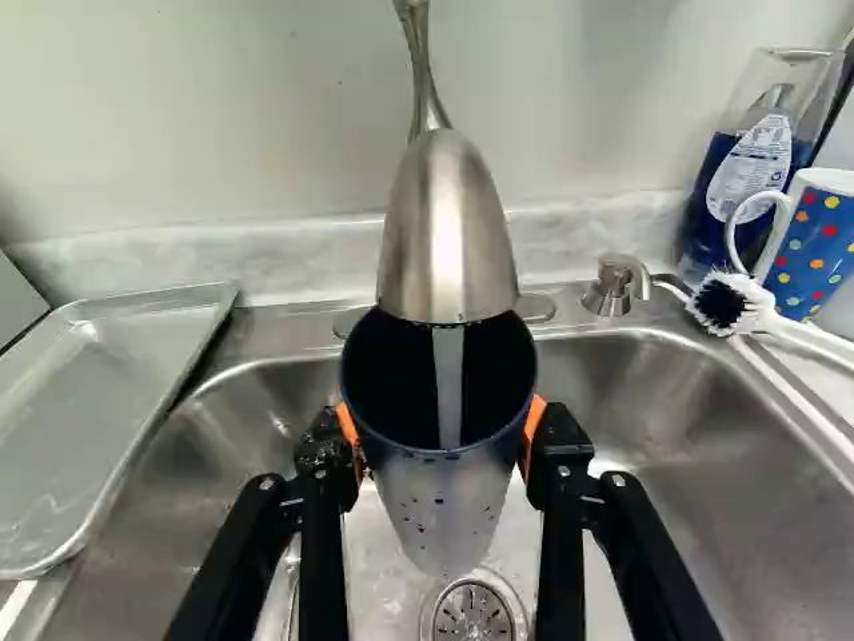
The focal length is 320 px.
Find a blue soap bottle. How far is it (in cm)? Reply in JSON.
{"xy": [749, 167], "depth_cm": 32.5}
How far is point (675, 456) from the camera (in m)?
0.380
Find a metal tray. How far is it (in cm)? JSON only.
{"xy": [102, 401], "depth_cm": 30.8}
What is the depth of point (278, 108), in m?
0.328
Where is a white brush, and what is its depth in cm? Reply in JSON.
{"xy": [746, 305], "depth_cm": 31.1}
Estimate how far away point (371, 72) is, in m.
0.315
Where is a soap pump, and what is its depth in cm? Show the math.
Pixel: (614, 283)
Endpoints: (607, 316), (634, 257)
Size in pixels = √((634 − 607)² + (316 − 257)²) = 65 px
True size ≈ 7.2 cm
Distance from the camera = focal length × true size ÷ size in pixels = 320 × 7.2 ÷ 65 = 35.4 cm
